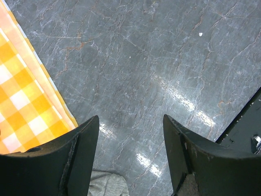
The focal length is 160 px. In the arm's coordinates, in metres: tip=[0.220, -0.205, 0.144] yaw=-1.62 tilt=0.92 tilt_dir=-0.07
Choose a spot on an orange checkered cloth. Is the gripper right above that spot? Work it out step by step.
Orange checkered cloth: at (20, 110)
Spot straight below the gripper: (129, 112)
Offset right in the picture ≈ -0.185 m
Offset up in the picture ≈ 0.003 m
Picture right, in the arm's axes = (cos(yaw), sin(yaw)) = (cos(-1.62), sin(-1.62)) = (-0.049, -0.999)
Picture up, in the arm's axes = (-sin(yaw), cos(yaw)) = (0.999, -0.049)
Move = offset right × picture right + offset up × picture up = -0.185 × (-0.049, -0.999) + 0.003 × (0.999, -0.049) = (0.012, 0.185) m
Target = tip + move = (0.220, -0.205) + (0.012, 0.185) = (0.232, -0.020) m
Length of the move = √(0.012² + 0.185²) = 0.185 m
Lined up (within 0.02 m)? 0.185 ≥ 0.02, so no
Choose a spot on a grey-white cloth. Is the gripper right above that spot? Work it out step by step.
Grey-white cloth: at (108, 184)
Spot straight below the gripper: (129, 112)
Offset right in the picture ≈ -0.035 m
Offset up in the picture ≈ -0.116 m
Picture right, in the arm's axes = (cos(yaw), sin(yaw)) = (cos(-1.62), sin(-1.62)) = (-0.049, -0.999)
Picture up, in the arm's axes = (-sin(yaw), cos(yaw)) = (0.999, -0.049)
Move = offset right × picture right + offset up × picture up = -0.035 × (-0.049, -0.999) + (-0.116) × (0.999, -0.049) = (-0.114, 0.041) m
Target = tip + move = (0.220, -0.205) + (-0.114, 0.041) = (0.106, -0.164) m
Length of the move = √((-0.114)² + 0.041²) = 0.121 m
Lined up (within 0.02 m)? 0.121 ≥ 0.02, so no
